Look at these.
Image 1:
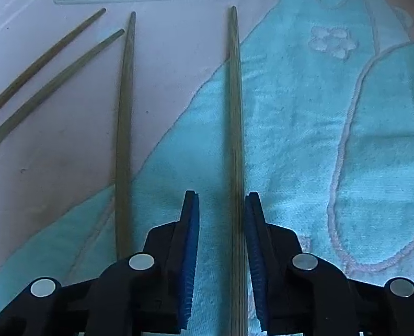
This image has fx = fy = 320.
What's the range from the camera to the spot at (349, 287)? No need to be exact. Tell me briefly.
That's 69 millimeters.
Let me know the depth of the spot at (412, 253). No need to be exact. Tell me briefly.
It's roughly 119 millimeters from the lens.
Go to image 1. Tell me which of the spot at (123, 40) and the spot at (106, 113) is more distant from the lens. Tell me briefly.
The spot at (123, 40) is more distant.
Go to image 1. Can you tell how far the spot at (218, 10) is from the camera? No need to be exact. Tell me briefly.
About 238 millimeters from the camera.
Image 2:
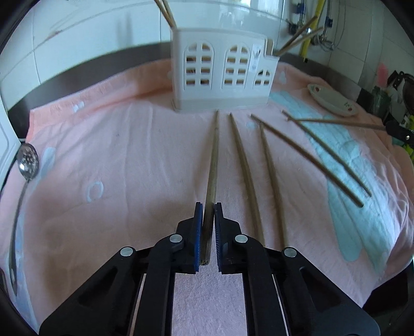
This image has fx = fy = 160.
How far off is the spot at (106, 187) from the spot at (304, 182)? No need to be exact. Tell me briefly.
Approximately 232 millimeters.
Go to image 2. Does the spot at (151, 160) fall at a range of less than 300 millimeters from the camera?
Yes
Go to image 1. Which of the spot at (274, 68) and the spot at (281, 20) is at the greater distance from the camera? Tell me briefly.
The spot at (281, 20) is the farther one.
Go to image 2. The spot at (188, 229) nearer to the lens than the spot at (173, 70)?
Yes
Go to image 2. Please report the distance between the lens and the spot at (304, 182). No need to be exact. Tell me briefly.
About 169 millimeters.
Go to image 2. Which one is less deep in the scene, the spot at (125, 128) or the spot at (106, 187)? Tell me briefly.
The spot at (106, 187), I think.
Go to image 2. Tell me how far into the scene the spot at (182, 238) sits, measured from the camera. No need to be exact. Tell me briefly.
It's 77 millimeters away.
